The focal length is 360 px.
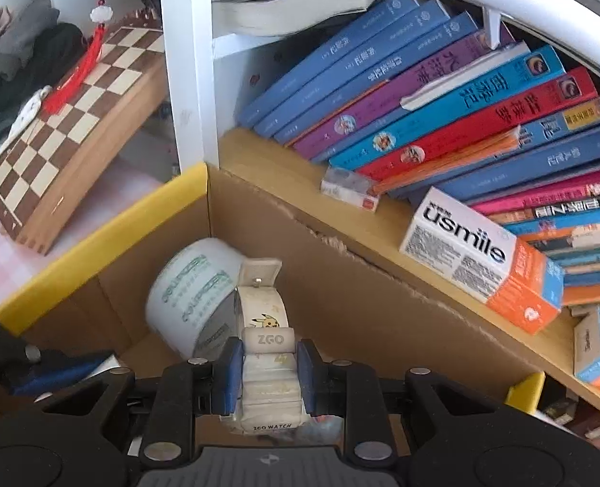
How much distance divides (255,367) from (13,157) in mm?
377

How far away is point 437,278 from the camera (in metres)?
0.273

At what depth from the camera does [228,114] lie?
358mm

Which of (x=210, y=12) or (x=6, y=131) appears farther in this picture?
(x=6, y=131)

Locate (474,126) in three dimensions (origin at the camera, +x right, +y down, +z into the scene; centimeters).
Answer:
(13.7, -9.1, 24.5)

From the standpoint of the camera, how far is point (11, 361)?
0.319 ft

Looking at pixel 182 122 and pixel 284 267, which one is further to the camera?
pixel 182 122

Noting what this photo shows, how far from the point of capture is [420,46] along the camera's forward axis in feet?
0.770

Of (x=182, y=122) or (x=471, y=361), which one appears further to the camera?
(x=182, y=122)

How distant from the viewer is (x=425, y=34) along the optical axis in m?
0.227

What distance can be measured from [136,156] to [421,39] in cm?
35.1

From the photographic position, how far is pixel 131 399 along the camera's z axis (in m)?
0.077

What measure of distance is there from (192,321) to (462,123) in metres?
0.241

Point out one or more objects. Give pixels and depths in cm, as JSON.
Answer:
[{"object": "watch", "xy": [263, 364], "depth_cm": 12.2}]

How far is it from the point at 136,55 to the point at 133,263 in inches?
9.73

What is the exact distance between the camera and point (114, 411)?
6.4 cm

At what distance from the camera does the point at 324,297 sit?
0.714 ft

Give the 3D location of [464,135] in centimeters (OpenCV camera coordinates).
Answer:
(13.1, -8.6, 25.4)
